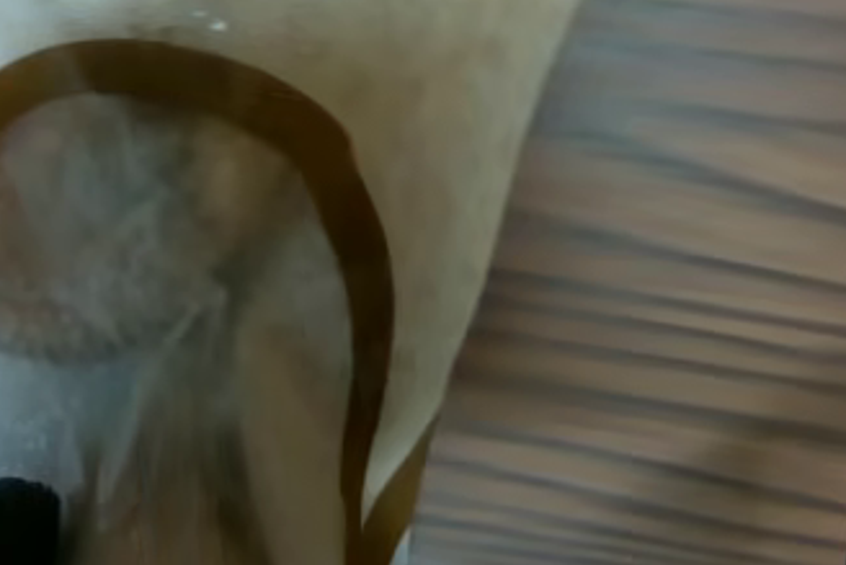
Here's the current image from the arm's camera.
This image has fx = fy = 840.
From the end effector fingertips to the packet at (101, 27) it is 0.072 m.
